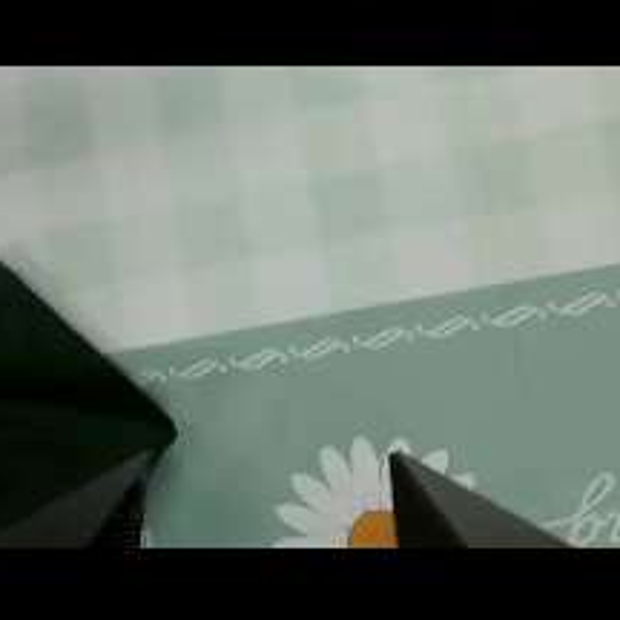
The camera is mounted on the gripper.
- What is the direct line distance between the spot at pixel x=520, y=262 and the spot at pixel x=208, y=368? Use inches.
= 7.3
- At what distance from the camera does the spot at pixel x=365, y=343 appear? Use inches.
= 14.8
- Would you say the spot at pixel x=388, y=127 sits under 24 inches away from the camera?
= yes
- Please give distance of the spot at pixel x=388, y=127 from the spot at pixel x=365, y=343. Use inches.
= 4.9
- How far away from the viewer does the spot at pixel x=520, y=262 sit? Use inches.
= 14.8
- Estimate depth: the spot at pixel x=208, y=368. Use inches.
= 14.9
